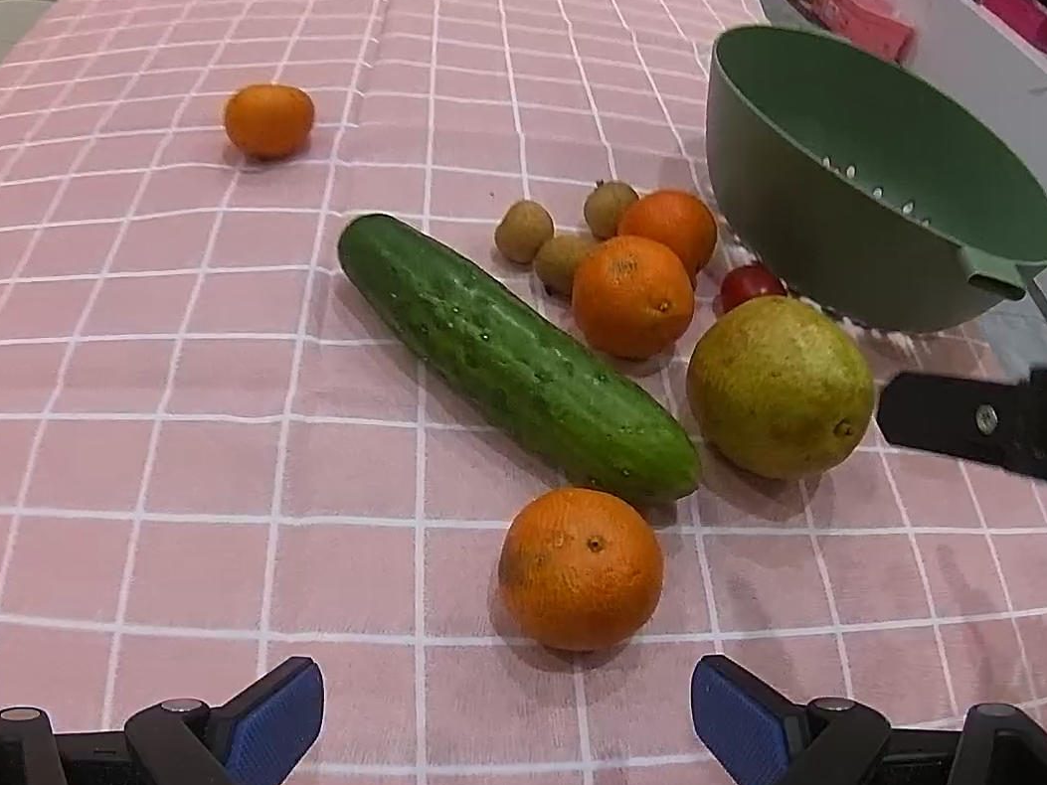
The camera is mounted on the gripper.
Input: Suppose the image is mirrored so that its top and bottom trade places. Is the green plastic colander bowl at <863, 239> then on the left or right side?
Output: Right
Input: Turned upside down by a half turn, would the image show the green plastic colander bowl at <863, 239> in its right half?
Output: No
